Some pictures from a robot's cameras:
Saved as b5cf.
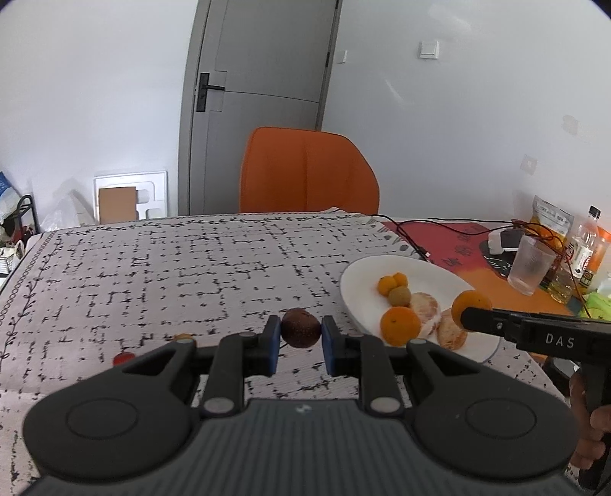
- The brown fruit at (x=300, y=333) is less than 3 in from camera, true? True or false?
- False.
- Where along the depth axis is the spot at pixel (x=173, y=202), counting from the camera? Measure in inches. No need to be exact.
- 62 in.
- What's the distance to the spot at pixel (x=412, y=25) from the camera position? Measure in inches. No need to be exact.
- 35 in.
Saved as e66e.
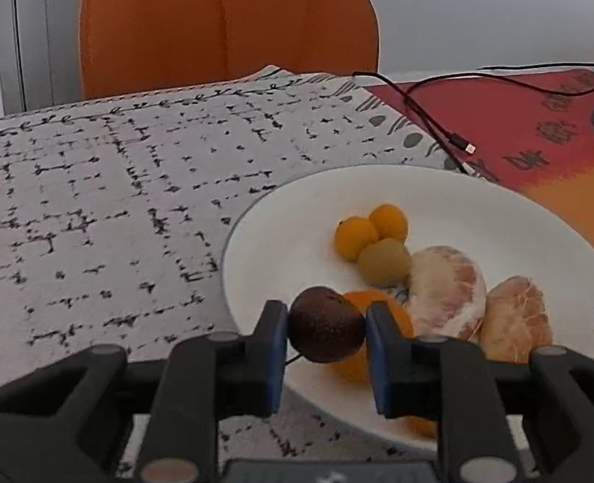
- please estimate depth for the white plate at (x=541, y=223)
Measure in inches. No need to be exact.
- 12 in.
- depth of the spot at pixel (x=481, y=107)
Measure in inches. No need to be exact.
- 22 in.
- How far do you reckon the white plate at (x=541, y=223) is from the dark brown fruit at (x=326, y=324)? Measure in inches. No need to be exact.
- 9 in.
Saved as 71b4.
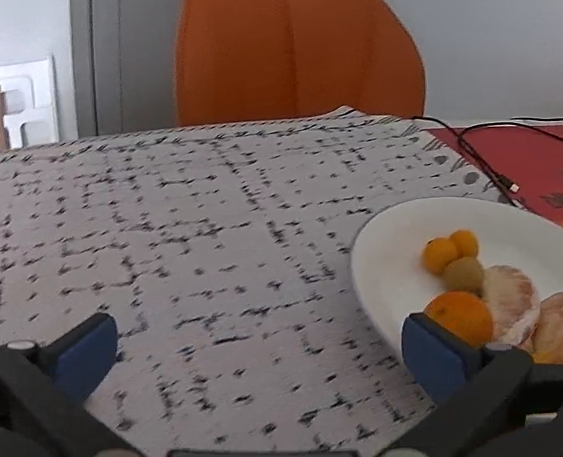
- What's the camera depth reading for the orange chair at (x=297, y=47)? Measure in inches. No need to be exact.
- 32 in.
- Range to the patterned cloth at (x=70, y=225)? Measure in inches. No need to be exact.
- 14 in.
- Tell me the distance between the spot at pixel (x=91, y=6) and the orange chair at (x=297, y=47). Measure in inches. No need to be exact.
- 38 in.
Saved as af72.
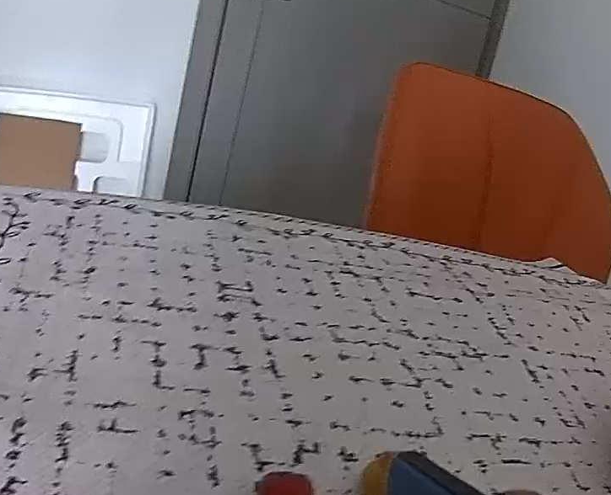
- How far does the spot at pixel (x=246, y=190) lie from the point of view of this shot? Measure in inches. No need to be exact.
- 72 in.
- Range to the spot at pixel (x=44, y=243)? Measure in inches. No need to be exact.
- 16 in.
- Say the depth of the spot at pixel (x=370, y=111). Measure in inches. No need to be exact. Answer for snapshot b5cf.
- 50 in.
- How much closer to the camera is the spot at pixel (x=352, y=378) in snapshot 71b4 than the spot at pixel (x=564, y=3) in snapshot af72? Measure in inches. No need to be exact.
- 49 in.
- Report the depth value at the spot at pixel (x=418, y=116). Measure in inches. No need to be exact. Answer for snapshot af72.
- 32 in.
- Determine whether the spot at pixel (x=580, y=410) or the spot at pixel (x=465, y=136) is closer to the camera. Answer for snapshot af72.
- The spot at pixel (x=580, y=410).
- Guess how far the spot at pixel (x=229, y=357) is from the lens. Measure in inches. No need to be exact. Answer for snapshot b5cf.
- 3 in.
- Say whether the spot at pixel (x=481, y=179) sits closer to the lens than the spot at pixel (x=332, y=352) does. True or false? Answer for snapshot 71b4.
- False.
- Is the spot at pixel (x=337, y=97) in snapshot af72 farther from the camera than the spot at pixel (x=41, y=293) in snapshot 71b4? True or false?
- True.
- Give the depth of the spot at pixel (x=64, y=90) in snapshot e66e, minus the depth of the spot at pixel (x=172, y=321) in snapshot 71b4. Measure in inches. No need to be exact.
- 50 in.
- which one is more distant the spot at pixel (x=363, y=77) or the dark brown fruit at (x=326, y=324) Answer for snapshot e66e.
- The spot at pixel (x=363, y=77).
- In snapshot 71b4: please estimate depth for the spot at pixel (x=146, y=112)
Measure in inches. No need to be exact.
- 66 in.
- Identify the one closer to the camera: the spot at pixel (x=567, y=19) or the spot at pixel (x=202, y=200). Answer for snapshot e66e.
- The spot at pixel (x=202, y=200).
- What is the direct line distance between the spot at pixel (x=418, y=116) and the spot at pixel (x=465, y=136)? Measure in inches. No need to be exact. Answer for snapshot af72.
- 4 in.
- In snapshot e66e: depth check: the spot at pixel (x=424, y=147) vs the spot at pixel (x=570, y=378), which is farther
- The spot at pixel (x=424, y=147).
